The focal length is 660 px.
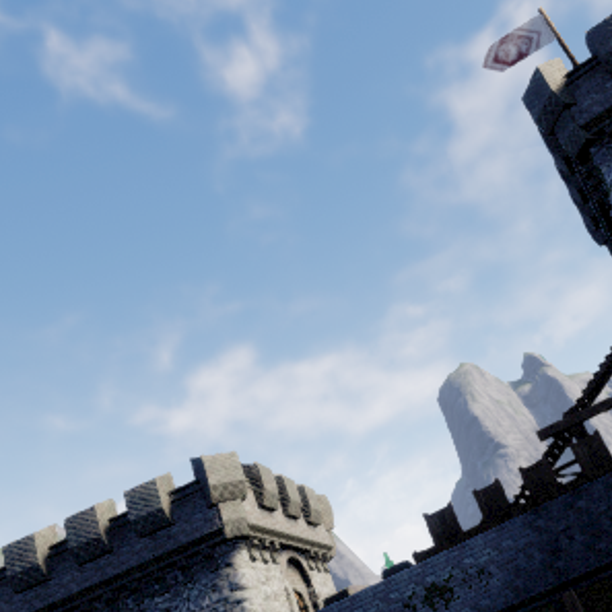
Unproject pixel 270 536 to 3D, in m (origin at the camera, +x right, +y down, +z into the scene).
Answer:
(-1.31, 9.42, 26.38)

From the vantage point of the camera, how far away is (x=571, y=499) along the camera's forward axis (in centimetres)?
1990

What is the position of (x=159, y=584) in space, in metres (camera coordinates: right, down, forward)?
(-5.18, 10.29, 24.45)

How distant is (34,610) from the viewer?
83.2ft

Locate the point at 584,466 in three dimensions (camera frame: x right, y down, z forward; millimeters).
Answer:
(9615, 5549, 20888)

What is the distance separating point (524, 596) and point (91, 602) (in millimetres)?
15973

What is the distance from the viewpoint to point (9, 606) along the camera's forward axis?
84.9 feet

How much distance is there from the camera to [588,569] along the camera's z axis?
18786mm

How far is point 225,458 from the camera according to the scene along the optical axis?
25.3m

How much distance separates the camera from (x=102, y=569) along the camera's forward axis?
25145 mm

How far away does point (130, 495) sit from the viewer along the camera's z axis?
1002 inches

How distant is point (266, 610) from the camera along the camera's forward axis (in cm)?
2352

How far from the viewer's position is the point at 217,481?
2459 cm
